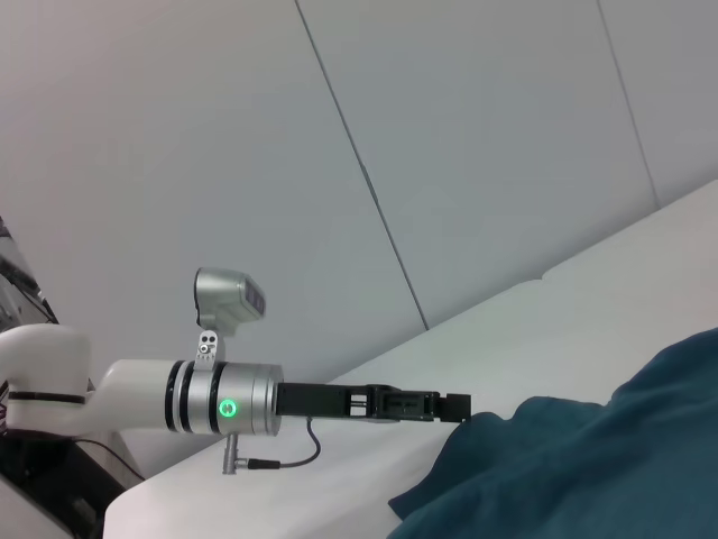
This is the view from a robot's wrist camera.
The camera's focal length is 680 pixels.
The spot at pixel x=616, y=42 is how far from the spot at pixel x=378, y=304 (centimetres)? Around 46.4 cm.
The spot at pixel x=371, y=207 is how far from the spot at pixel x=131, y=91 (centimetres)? Around 30.5 cm.
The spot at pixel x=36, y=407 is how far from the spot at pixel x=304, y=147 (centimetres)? Around 43.6 cm.
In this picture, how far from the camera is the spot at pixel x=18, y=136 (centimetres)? About 73.2 cm from the camera.
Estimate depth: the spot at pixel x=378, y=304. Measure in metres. It's about 0.873 m away.
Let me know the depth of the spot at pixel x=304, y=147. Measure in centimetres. Roughly 81.5 cm from the viewpoint.
